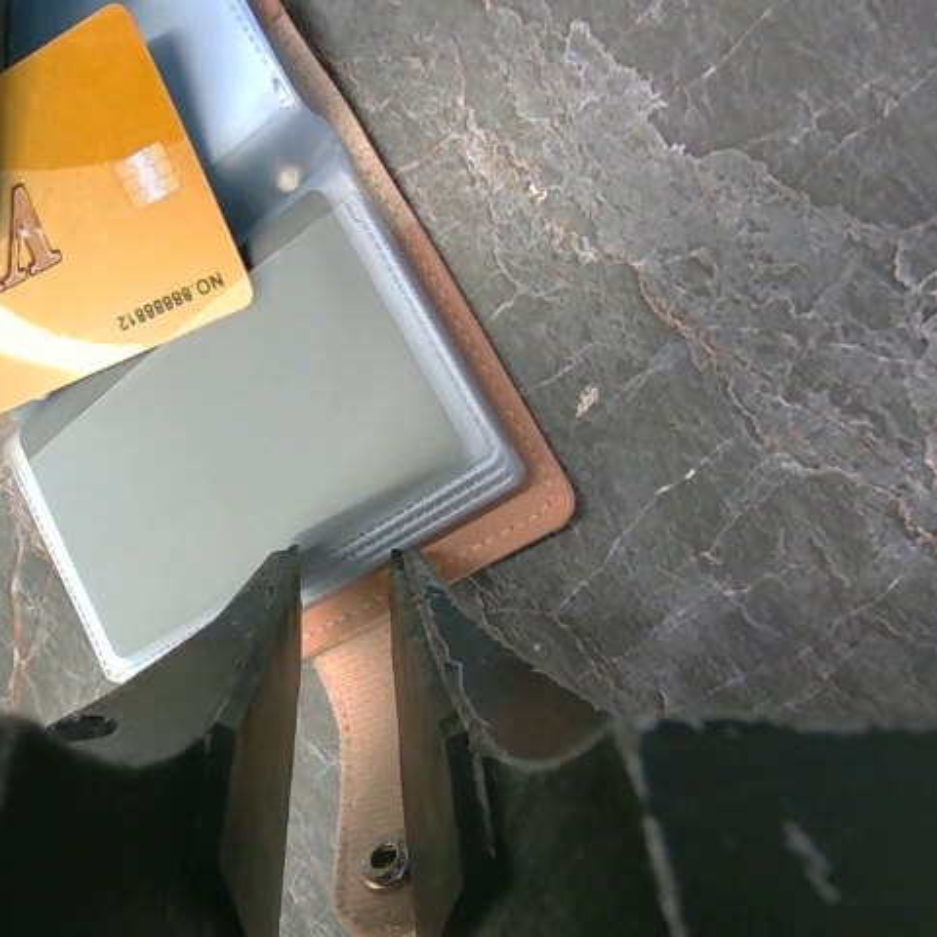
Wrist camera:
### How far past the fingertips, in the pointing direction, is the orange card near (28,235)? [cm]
5.2 cm

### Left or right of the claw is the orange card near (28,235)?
Left

